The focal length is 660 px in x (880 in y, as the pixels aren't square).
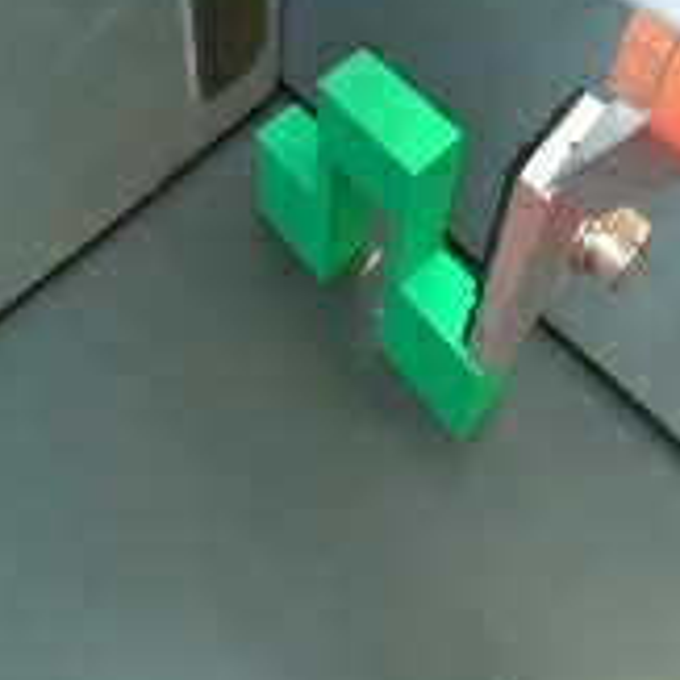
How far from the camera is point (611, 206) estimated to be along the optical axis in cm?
10.6

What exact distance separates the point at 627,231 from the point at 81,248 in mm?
328

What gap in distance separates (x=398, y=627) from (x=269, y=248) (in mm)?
176

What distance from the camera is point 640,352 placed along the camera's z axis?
0.334 metres

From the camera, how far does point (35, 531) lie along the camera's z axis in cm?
29.7

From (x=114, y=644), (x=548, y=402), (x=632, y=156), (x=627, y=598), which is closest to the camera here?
(x=632, y=156)

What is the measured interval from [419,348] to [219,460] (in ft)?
0.349

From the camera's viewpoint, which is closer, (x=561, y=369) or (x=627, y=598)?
(x=627, y=598)

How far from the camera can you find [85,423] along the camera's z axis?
0.323 m

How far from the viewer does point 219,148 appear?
1.365ft

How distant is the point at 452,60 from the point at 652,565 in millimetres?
224

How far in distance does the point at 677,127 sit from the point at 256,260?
299mm

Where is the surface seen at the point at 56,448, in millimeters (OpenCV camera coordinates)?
(-140, 40, 316)

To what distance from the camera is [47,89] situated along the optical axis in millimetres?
347

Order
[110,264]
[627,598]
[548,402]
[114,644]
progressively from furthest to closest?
1. [110,264]
2. [548,402]
3. [627,598]
4. [114,644]

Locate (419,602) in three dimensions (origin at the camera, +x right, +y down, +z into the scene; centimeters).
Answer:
(3.5, 8.8, 29.5)

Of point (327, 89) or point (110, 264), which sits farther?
point (110, 264)

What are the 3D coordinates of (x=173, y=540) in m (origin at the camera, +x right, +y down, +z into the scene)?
(-0.077, 0.069, 0.300)

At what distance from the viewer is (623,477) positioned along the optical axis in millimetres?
329

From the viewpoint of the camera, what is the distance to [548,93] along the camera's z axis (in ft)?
1.165

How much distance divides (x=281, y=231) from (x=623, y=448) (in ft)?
0.667

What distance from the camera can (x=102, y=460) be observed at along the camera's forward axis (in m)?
0.315

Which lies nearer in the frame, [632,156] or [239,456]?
[632,156]
